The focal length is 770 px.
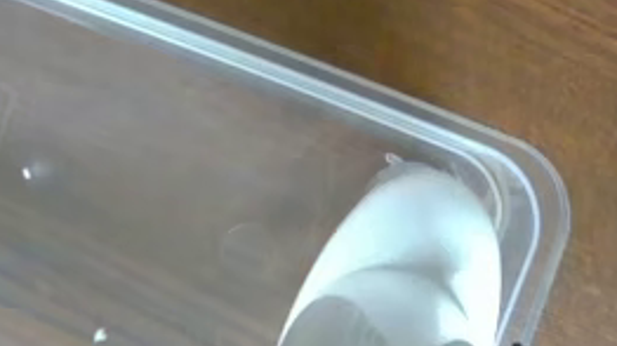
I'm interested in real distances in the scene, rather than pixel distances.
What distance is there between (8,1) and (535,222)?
8.35 inches

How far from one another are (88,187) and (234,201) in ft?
0.180

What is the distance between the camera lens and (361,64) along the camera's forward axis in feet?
0.917

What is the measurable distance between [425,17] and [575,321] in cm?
12.5

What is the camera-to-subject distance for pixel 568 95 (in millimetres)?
276

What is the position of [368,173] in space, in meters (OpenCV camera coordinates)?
(0.022, 0.000, 0.282)

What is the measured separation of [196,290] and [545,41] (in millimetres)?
158

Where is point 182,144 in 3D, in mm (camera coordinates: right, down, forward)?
(-46, -11, 285)

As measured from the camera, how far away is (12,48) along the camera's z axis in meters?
0.285

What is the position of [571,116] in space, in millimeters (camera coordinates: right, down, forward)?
(96, -21, 277)

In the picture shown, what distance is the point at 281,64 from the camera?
0.921 feet

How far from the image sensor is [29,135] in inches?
11.31

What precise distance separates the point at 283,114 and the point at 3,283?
12.3 centimetres

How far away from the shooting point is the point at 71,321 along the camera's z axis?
292 millimetres

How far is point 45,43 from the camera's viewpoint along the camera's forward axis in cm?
28.4

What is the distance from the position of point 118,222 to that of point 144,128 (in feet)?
0.119

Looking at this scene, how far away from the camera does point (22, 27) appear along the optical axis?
0.284 m

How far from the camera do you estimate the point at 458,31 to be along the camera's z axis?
0.277 m
